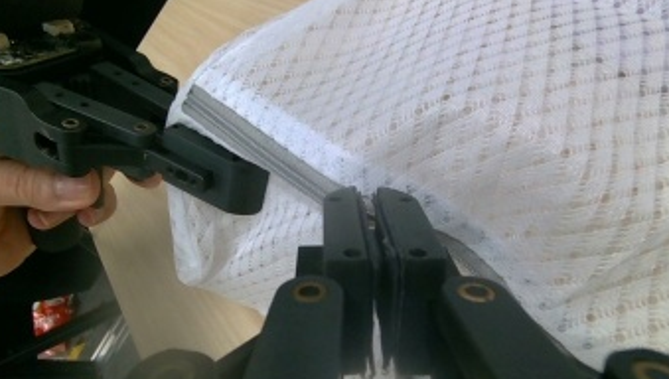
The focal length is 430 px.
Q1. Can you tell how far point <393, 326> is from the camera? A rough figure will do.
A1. 8 cm

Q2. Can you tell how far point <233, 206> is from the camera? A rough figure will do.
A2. 15 cm

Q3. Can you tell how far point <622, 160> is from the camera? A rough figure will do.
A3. 13 cm

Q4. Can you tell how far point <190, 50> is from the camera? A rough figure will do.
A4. 34 cm

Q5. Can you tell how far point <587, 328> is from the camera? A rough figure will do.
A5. 11 cm

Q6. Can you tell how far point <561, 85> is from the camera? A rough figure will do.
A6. 15 cm

